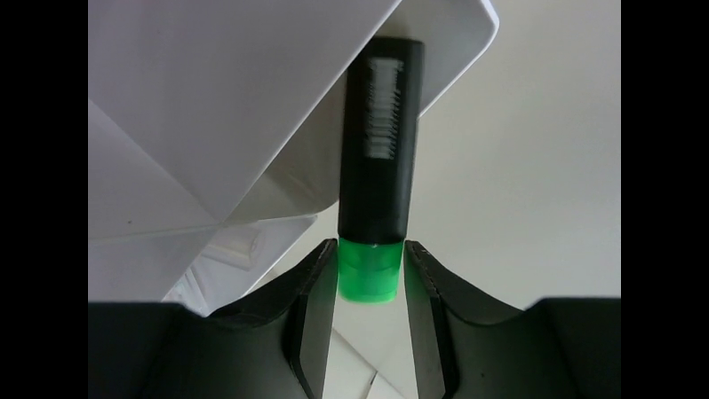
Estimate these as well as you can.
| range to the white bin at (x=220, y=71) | 0.09 metres |
